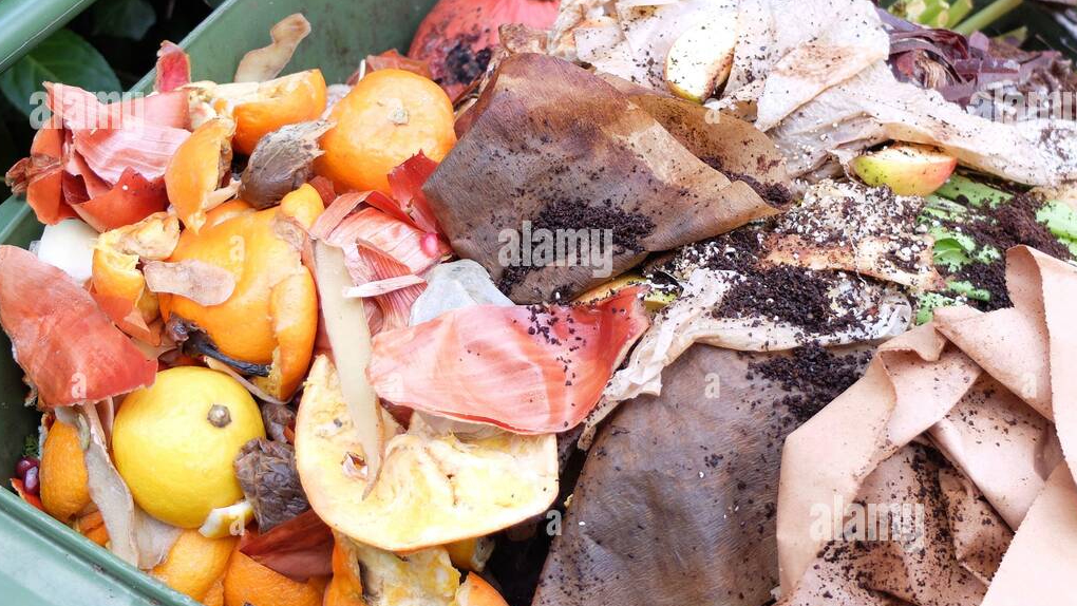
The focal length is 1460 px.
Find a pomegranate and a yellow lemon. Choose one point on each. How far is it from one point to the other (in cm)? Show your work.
Pomegranate: at (485, 15), depth ≈ 77.3 cm
Yellow lemon: at (184, 443), depth ≈ 56.9 cm
Gap in the image plane ≈ 23.2 cm
Depth gap = 77.3 - 56.9 = 20.4 cm
Distance = √(gap in the image plane² + depth gap²) = √(23.2² + 20.4²) = 30.9 cm
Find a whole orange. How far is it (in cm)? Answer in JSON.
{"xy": [385, 129], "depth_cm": 64.0}
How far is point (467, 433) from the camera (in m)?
0.556
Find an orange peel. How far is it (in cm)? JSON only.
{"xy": [417, 476], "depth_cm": 54.2}
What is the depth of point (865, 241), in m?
0.590
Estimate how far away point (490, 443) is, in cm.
55.3
